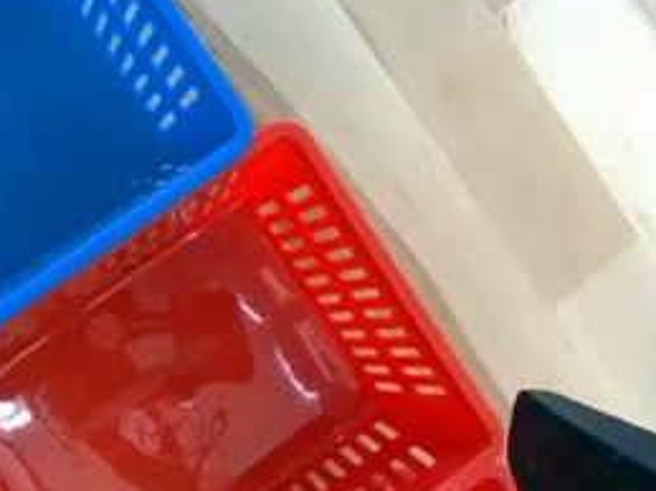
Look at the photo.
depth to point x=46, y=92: 26 cm.
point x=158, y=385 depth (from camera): 27 cm.
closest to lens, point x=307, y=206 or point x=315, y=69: Point x=307, y=206.
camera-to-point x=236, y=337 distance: 28 cm.
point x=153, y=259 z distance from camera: 27 cm.
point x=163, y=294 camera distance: 27 cm.
